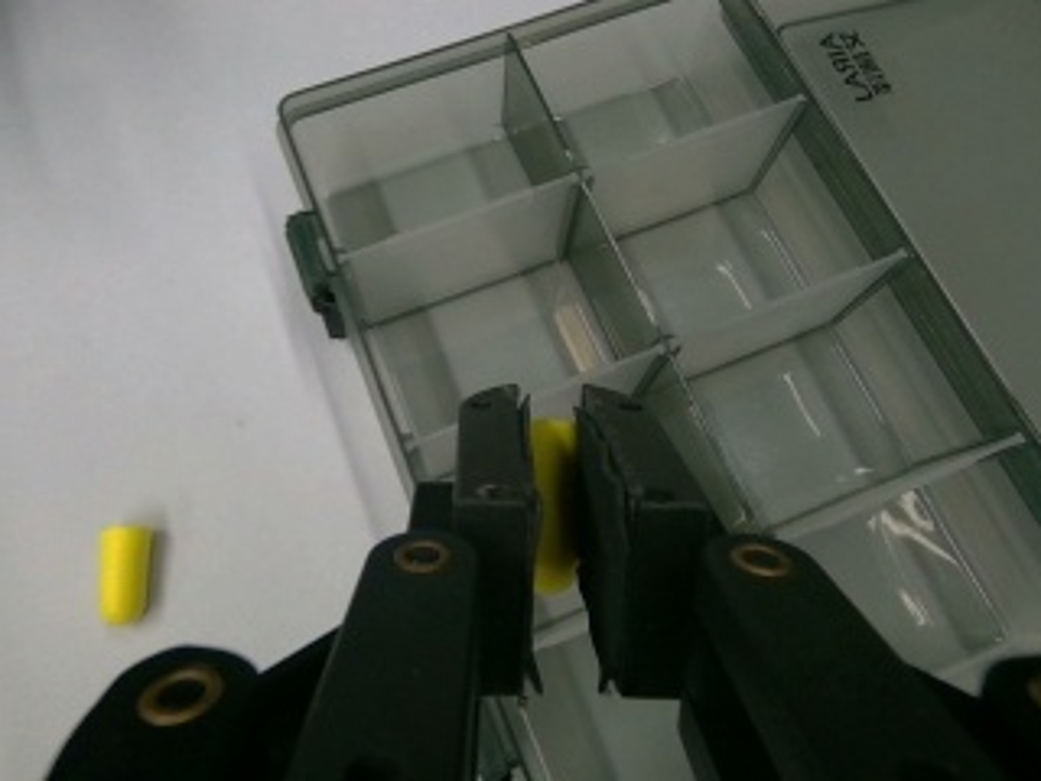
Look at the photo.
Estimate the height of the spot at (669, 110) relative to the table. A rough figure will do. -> Its height is 0 millimetres.
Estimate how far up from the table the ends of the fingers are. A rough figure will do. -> The tips are 82 millimetres up.
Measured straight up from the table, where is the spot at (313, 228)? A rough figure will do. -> Its height is 36 millimetres.
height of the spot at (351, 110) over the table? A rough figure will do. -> It's 34 millimetres up.
